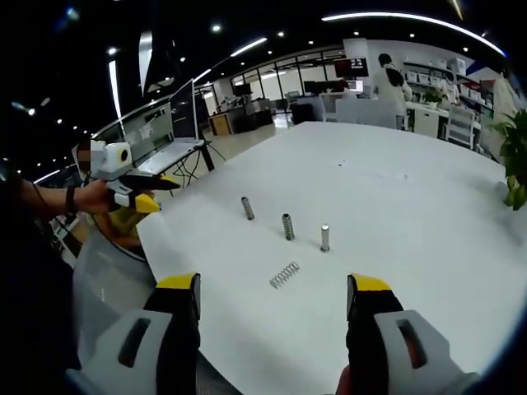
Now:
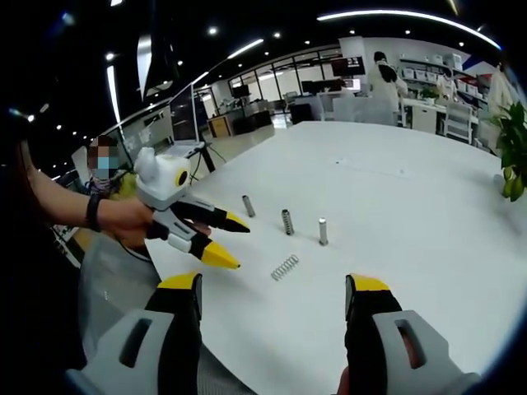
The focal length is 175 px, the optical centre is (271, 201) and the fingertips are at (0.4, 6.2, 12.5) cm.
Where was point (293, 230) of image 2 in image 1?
[294, 235]
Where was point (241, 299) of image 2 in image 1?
[240, 305]
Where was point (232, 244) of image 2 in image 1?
[231, 248]
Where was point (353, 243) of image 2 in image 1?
[355, 250]
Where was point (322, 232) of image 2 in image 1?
[324, 239]
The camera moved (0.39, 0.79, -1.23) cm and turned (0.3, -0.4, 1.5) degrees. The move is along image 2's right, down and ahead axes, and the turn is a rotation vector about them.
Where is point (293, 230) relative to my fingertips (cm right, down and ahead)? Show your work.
Same point in image 1: (294, 235)
Lens distortion: small
With the camera's turn undone = (294, 235) rotated by (-0.3, 0.4, -1.5) degrees = (296, 235)
Shift in y = 235 - 230 = 5 px, too small to triangulate
Estimated depth ~ 34.3 cm
Right of the camera ~ 4.5 cm
Down from the camera ~ 5.9 cm
From the fingertips = (right, down, depth) - fingertips = (4.5, 5.9, 34.3) - (0.4, 6.2, 12.5) = (4.1, -0.3, 21.8) cm
Between the fingers? no
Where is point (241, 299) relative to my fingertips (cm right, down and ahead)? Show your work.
Same point in image 1: (240, 305)
Lens distortion: too large to triangulate
Estimated depth ~ 25.0 cm
Right of the camera ~ -4.8 cm
Down from the camera ~ 16.0 cm
From the fingertips = (right, down, depth) - fingertips = (-4.8, 16.0, 25.0) - (0.4, 6.2, 12.5) = (-5.2, 9.8, 12.5) cm
Between the fingers? no
